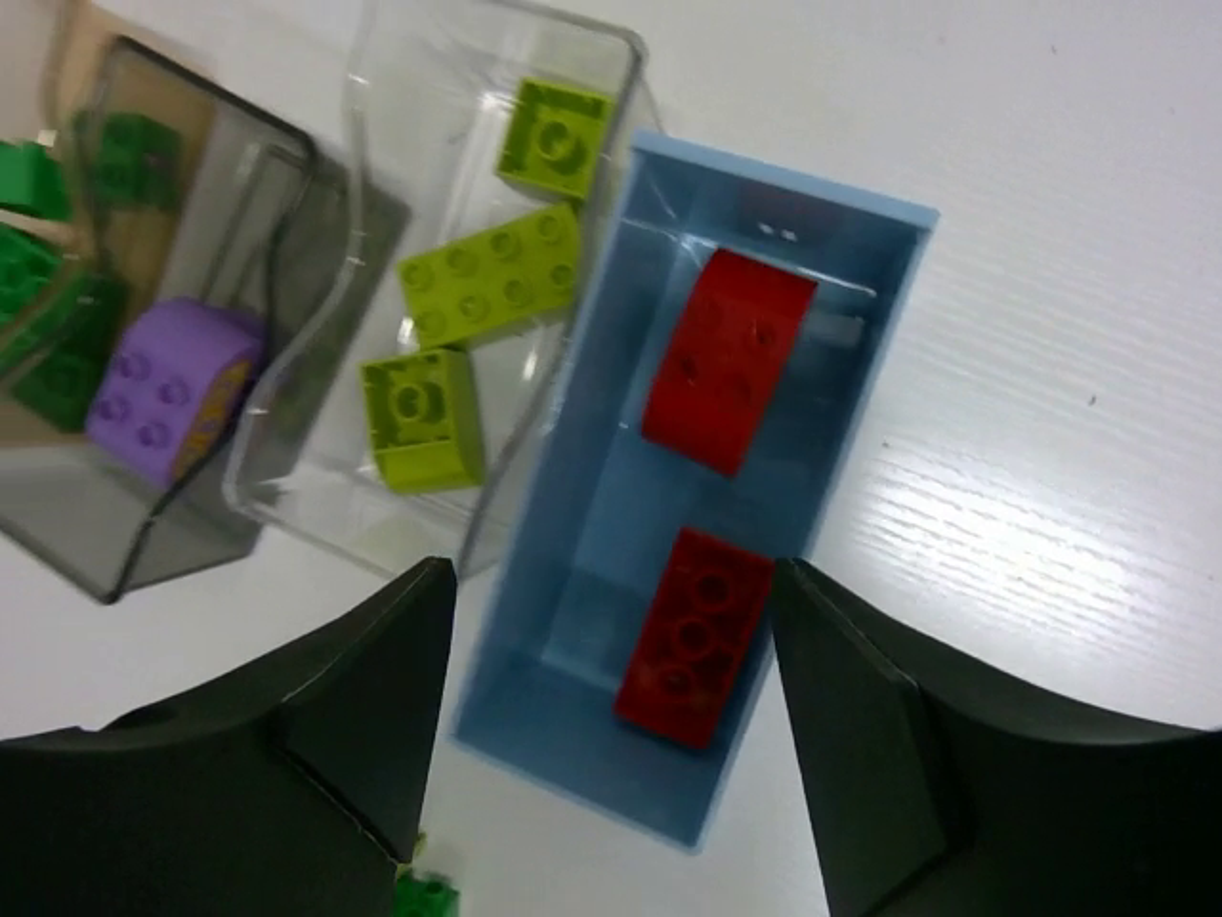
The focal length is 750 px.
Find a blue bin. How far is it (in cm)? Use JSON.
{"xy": [613, 497], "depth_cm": 25.9}
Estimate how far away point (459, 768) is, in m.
0.280
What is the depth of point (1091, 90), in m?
0.225
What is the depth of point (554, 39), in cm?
23.8
